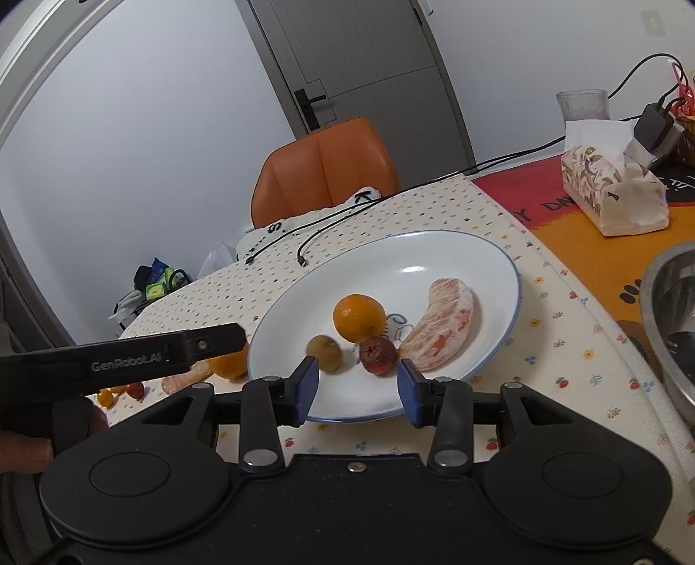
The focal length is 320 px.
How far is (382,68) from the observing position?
140.9 cm

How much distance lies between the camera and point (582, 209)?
29.2 cm

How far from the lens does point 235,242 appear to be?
6.006 feet

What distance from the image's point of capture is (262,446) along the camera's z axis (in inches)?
2.38

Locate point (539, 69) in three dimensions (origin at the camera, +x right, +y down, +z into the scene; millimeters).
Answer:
(564, -673, 717)

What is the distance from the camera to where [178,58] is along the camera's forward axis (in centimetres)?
127.1

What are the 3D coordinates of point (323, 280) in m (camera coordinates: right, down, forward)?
(-0.032, -0.007, 0.313)

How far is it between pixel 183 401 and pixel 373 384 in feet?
0.499

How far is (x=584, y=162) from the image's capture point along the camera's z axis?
265mm

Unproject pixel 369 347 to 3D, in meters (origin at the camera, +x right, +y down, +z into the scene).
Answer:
(0.008, 0.040, 0.212)

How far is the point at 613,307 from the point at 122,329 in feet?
8.138

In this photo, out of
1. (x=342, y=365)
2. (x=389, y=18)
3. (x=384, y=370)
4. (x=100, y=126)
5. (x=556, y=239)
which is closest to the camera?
(x=384, y=370)

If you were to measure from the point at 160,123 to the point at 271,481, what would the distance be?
6.687 ft

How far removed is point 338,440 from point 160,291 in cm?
193.1

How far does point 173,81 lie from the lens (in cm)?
133.4

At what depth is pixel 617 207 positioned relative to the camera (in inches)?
8.77

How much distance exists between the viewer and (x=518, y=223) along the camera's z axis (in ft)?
1.042

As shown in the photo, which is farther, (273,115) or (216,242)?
(216,242)

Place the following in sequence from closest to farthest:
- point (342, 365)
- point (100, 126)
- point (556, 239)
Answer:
point (342, 365) → point (556, 239) → point (100, 126)

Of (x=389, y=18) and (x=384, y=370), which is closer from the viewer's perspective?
(x=384, y=370)

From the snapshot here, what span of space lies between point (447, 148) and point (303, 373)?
5.877ft

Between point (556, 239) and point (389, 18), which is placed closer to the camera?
point (556, 239)

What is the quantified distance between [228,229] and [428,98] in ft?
4.439
